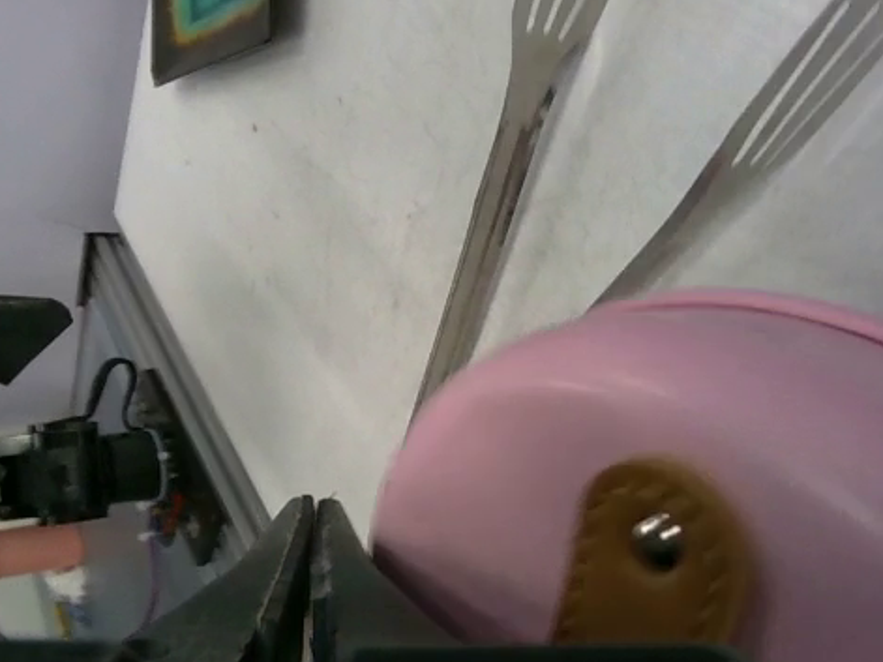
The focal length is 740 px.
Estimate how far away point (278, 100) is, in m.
0.474
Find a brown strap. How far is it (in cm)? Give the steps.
Pixel: (649, 587)
Opposite edges: (574, 550), (748, 550)
Size in the image = 748 - 574 = 174 px
True size ≈ 2.2 cm
Distance from the camera = focal length · true size / size in the image = 740 · 2.2 / 174 = 9.4 cm
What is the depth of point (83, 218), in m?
0.822
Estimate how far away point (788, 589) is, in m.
0.083
